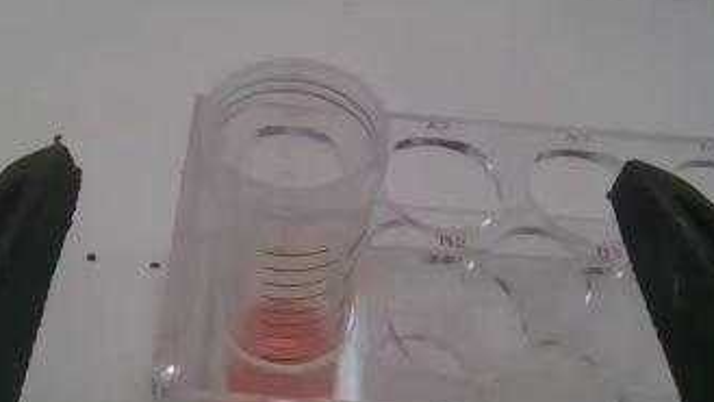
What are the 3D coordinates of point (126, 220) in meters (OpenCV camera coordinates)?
(-0.076, 0.006, 0.227)

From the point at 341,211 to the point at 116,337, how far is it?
0.385 ft

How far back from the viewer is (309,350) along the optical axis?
149 millimetres

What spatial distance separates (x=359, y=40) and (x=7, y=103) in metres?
0.142

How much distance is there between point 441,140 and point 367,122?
0.067m

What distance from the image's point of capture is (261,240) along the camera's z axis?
0.399 feet

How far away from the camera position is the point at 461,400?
20.1 centimetres

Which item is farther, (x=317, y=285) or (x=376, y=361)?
(x=376, y=361)

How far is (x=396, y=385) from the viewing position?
7.87 inches

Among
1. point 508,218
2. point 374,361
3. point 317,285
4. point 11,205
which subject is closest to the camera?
point 11,205

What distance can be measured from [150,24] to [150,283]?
12.3 centimetres

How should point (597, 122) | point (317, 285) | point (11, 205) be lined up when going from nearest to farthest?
1. point (11, 205)
2. point (317, 285)
3. point (597, 122)

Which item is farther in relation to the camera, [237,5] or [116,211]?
[237,5]

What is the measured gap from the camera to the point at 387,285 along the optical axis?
161 mm

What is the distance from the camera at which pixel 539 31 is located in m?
0.318

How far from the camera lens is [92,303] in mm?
208

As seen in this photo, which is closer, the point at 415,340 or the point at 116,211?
the point at 415,340

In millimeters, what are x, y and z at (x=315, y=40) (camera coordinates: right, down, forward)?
(-18, -67, 294)

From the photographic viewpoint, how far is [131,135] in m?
0.249

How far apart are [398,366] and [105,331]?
0.087 meters

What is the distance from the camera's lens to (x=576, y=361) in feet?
0.671

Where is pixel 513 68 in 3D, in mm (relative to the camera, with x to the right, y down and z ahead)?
(64, -55, 301)

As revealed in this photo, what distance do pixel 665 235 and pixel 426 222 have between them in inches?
2.52
